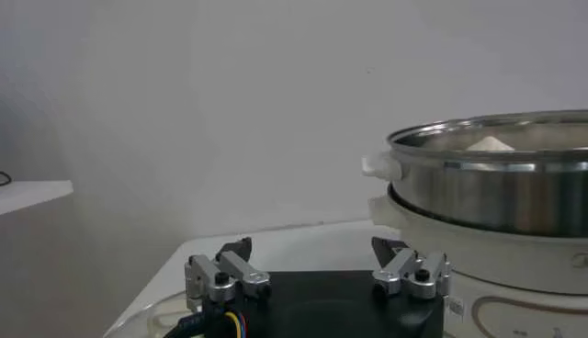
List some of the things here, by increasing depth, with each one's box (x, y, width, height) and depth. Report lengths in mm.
- stainless steel steamer pot: [386, 110, 202, 127]; 233 mm
- white electric cooker: [363, 111, 225, 227]; 248 mm

